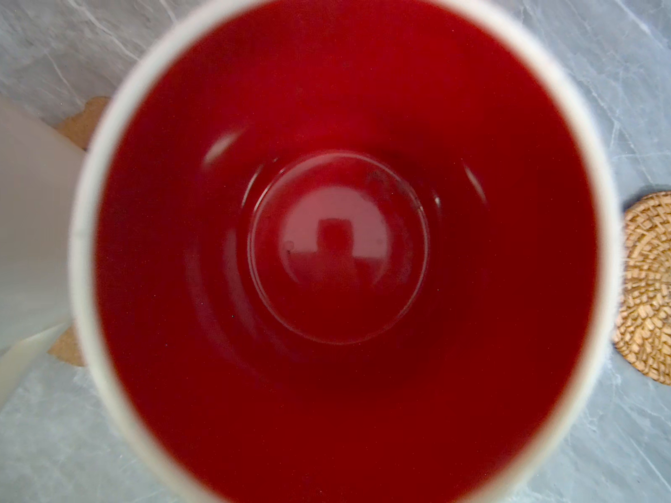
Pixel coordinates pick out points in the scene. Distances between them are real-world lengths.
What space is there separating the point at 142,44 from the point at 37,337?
0.485 ft

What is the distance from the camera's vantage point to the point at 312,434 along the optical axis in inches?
2.81

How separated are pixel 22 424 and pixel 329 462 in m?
0.178

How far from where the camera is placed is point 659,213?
0.543 ft

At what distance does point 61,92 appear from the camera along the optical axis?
15.4cm

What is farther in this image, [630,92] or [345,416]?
[630,92]

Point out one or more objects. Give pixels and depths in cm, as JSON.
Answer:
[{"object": "tan paw-shaped coaster", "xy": [77, 124], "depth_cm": 14.7}]

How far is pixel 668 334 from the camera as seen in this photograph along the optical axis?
0.530 ft

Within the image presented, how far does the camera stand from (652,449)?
0.534 ft

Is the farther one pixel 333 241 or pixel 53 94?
pixel 53 94

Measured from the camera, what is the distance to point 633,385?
164 mm

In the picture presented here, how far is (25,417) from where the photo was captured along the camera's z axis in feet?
0.476

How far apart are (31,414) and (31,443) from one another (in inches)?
0.51

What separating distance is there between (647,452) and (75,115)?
36.7 cm

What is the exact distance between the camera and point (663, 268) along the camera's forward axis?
164mm

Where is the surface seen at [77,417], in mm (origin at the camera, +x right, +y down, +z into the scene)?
(-131, 79, 146)

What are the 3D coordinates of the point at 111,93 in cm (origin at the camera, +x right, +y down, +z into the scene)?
(-12.3, -8.1, 15.6)
